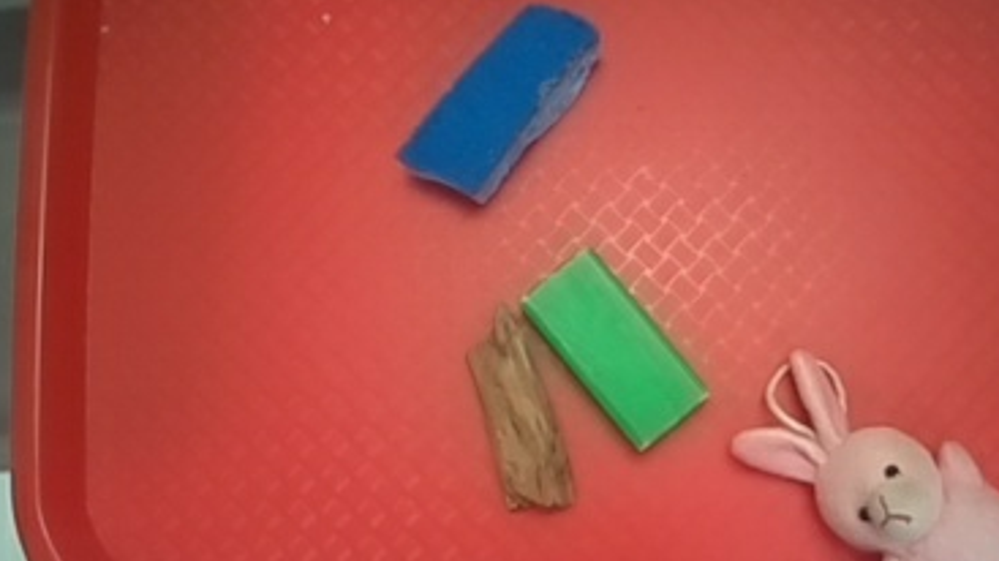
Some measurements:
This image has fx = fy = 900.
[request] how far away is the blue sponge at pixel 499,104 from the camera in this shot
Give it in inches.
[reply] 11.0 in
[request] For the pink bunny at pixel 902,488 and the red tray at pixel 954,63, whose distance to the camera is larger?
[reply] the red tray
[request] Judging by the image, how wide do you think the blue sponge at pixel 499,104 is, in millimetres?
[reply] 31 mm
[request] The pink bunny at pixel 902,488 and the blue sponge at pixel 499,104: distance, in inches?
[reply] 6.7 in
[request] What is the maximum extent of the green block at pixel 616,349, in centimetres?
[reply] 6.2 cm
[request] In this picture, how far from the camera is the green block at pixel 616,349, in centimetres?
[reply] 27.9 cm
